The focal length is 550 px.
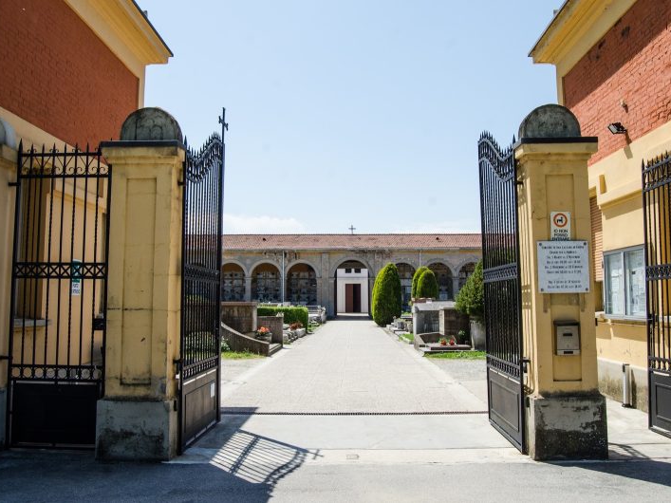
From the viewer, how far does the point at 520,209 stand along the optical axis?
6198mm

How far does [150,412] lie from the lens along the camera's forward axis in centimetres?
566

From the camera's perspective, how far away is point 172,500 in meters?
4.59

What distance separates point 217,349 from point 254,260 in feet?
123

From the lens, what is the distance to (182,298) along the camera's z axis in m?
6.01

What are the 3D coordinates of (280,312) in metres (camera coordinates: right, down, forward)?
(-2.52, 2.82, 25.58)

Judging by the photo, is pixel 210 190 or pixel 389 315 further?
pixel 389 315

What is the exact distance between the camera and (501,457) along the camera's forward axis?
575 cm

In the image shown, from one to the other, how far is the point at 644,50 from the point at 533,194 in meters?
3.72

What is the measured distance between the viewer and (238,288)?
45337 mm

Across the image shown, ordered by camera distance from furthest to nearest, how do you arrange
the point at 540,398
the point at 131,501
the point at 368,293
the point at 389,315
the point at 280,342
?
1. the point at 368,293
2. the point at 389,315
3. the point at 280,342
4. the point at 540,398
5. the point at 131,501

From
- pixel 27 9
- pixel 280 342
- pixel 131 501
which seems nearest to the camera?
pixel 131 501

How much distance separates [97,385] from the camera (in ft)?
19.8

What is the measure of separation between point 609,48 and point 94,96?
826 centimetres

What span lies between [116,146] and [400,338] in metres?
18.4

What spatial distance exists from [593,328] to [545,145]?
2.00m

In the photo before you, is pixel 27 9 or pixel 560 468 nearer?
pixel 560 468

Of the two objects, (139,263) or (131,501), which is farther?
(139,263)

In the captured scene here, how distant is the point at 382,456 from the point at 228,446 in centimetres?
178

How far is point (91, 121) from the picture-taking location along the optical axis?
8.89 meters

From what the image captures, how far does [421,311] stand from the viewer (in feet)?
68.5

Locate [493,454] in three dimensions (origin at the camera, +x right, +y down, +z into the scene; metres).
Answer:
(1.70, 2.18, 5.90)

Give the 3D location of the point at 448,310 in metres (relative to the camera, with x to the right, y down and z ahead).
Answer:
(3.81, 2.00, 18.57)
